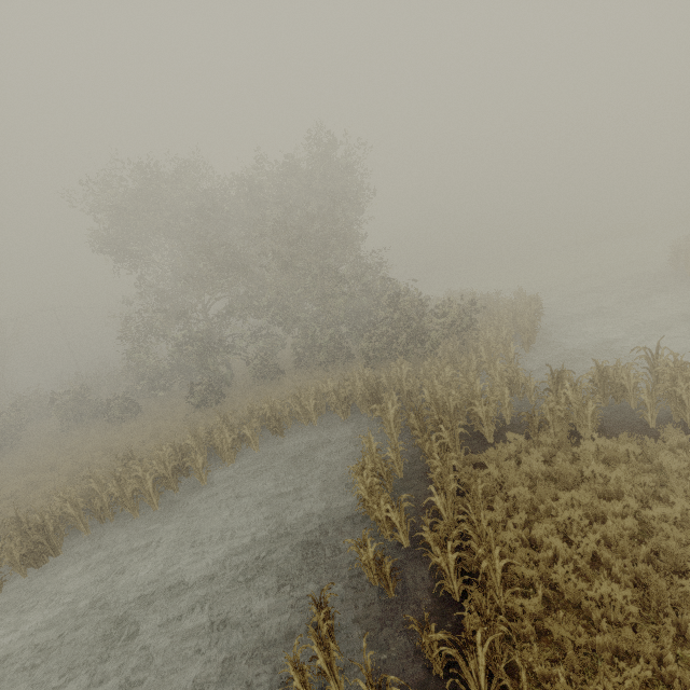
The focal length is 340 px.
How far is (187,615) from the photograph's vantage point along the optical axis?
8.33 metres

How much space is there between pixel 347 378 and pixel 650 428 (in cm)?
1187

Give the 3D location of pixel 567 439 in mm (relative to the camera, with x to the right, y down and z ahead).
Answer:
(6579, 2788, 10195)

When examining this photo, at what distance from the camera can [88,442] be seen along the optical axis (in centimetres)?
2241

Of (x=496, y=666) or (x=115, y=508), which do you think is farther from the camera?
(x=115, y=508)

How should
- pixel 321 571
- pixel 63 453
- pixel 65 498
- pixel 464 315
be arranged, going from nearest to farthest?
pixel 321 571
pixel 65 498
pixel 464 315
pixel 63 453

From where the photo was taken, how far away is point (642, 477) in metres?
8.03

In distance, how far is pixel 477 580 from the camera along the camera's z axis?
6.42 metres

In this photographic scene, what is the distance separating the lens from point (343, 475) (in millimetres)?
12094

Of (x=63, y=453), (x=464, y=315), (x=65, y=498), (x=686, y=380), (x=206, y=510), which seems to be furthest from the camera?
(x=63, y=453)

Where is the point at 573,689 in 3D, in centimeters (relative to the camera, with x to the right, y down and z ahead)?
(313, 473, 474)

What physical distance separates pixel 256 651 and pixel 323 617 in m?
2.44

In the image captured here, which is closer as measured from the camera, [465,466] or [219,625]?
[219,625]

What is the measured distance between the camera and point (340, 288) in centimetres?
2302

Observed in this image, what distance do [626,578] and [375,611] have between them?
4.71 metres

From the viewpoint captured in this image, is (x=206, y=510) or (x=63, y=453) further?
(x=63, y=453)

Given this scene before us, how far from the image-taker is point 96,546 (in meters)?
12.0

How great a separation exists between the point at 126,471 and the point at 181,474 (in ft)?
8.13

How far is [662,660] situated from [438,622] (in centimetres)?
333

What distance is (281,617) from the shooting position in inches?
299

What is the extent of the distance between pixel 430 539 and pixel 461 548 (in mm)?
1750
